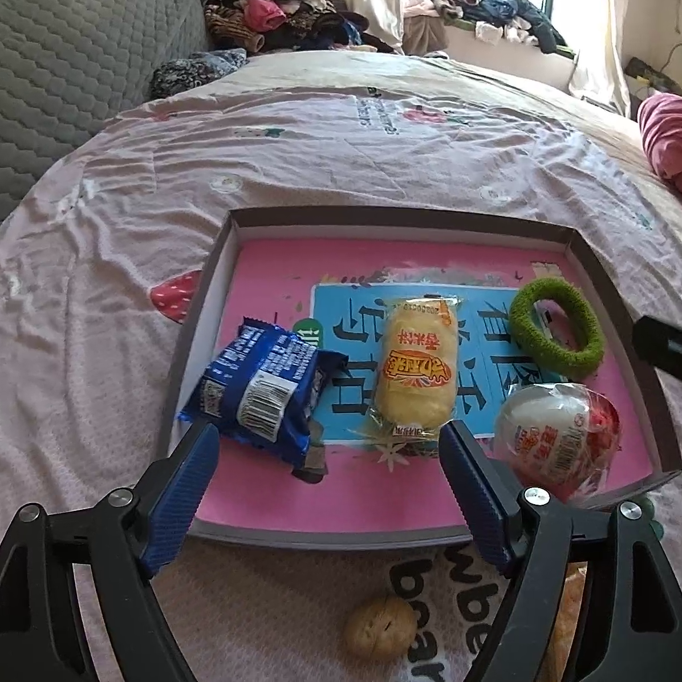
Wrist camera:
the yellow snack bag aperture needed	4.0 centimeters.
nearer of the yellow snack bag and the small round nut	The small round nut.
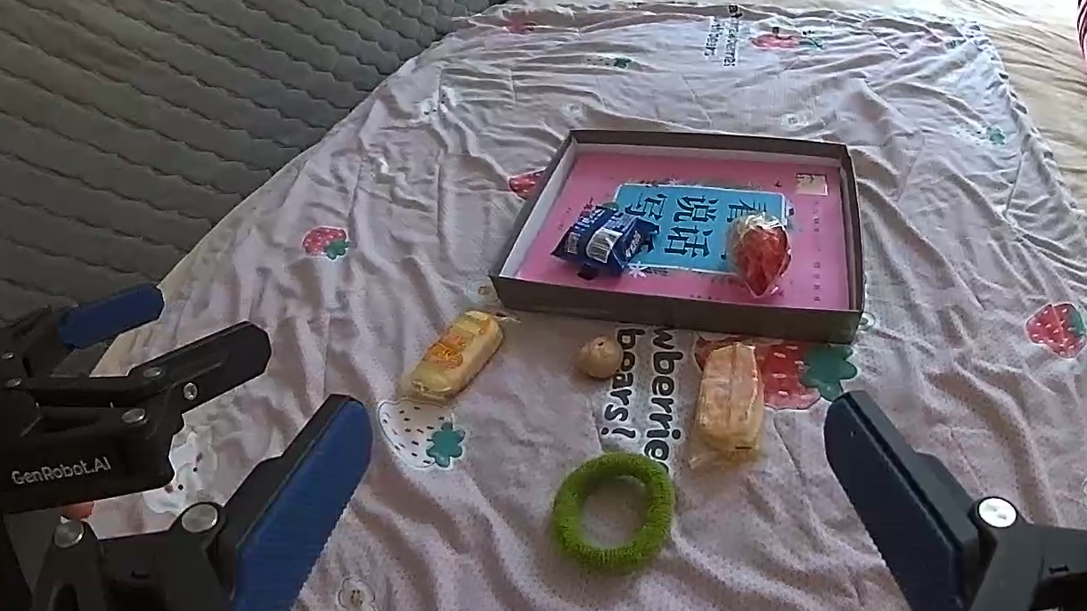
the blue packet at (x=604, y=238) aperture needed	6.2 centimeters.
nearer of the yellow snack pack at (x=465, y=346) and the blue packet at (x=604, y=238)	The yellow snack pack.
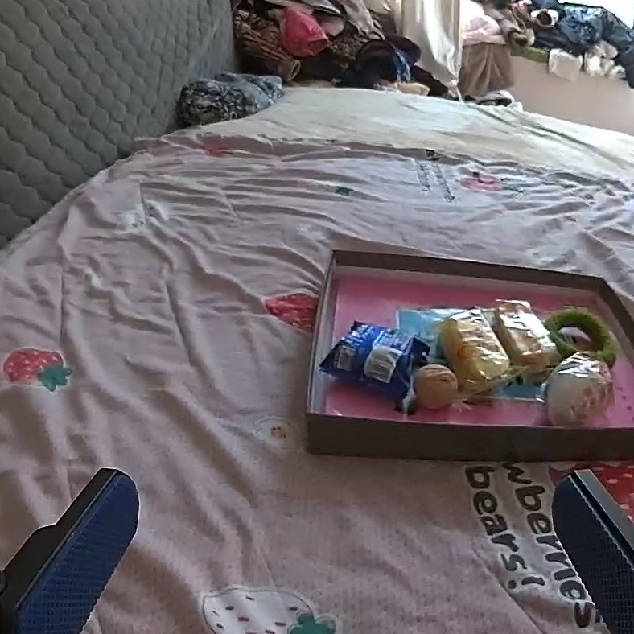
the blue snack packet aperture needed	6.3 centimeters.
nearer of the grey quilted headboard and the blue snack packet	The blue snack packet.
